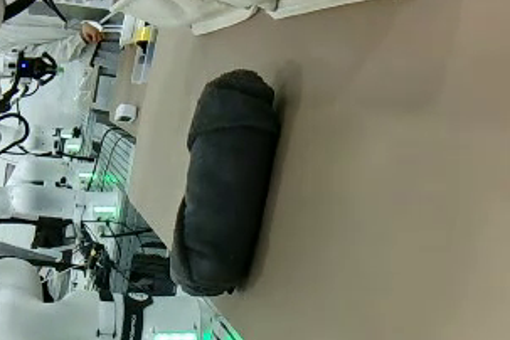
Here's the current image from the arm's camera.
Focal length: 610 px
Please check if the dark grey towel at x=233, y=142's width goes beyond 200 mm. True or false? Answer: false
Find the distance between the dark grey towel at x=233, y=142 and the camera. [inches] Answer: approx. 21.2 in
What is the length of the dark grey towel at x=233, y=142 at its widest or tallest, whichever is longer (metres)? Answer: approx. 0.216 m
